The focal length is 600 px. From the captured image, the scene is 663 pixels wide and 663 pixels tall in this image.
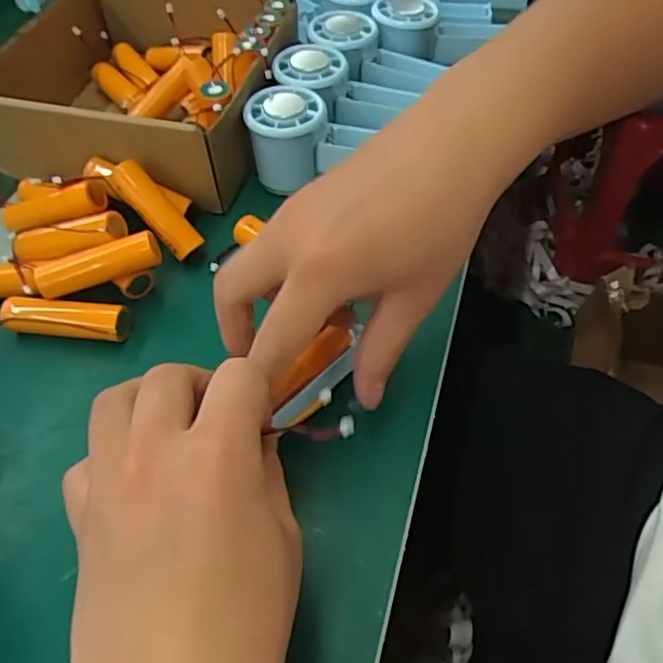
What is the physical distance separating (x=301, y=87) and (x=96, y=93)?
0.206m

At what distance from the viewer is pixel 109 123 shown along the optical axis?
388 mm

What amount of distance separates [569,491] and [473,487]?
80mm

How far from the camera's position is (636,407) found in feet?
1.691

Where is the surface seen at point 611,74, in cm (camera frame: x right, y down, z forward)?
(14.9, -13.6, 31.2)

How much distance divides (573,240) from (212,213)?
119.6cm

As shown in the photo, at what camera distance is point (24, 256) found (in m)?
0.387

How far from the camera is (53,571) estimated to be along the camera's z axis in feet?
0.962

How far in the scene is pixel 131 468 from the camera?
0.210 meters

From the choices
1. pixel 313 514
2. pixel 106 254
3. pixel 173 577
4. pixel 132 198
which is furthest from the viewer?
pixel 132 198

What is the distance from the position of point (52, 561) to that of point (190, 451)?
0.137 meters

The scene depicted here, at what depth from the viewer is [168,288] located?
1.300ft

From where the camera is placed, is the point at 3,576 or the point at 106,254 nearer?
the point at 3,576

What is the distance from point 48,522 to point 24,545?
1.4cm

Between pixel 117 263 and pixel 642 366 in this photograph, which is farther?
pixel 642 366

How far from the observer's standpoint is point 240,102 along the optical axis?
402mm

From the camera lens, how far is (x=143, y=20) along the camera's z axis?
0.529m

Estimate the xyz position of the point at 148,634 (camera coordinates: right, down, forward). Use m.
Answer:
(-0.055, 0.091, 0.186)

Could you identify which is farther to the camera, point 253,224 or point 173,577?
point 253,224

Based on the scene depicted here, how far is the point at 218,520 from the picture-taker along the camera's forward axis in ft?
0.671

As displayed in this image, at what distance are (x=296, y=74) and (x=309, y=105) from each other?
3.8 centimetres

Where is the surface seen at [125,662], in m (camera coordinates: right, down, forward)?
(-0.061, 0.098, 0.183)

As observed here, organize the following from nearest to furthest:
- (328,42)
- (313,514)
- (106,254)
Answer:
(313,514) < (106,254) < (328,42)
